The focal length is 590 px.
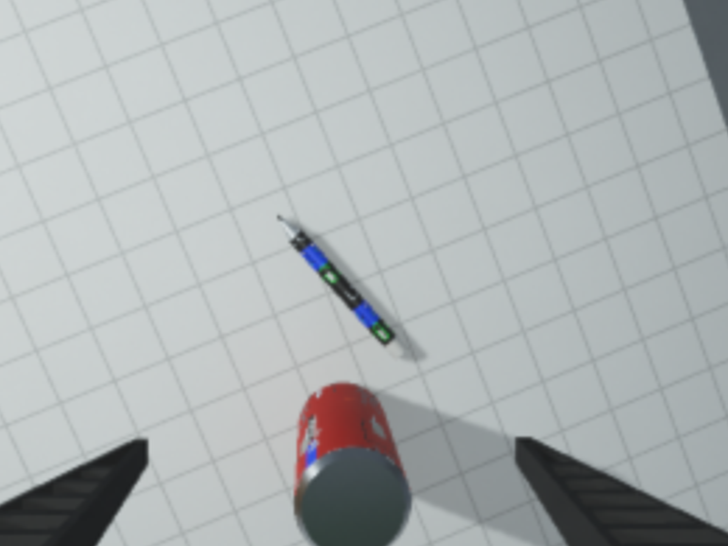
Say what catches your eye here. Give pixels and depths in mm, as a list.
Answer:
- can (348, 474): 335 mm
- marker (343, 289): 431 mm

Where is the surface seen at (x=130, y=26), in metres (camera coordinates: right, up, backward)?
(-0.166, 0.176, -0.405)

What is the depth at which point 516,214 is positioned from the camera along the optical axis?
0.448 meters

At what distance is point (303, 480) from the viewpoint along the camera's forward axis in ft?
1.101

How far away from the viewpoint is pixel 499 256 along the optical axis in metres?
0.451

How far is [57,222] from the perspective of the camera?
1.375 feet

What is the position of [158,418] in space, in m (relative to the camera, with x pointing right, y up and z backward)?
(-0.152, -0.107, -0.445)

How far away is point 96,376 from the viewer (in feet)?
1.433

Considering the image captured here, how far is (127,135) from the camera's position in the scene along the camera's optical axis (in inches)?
16.34

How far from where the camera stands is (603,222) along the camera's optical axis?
455 millimetres

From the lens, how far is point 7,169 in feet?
1.348
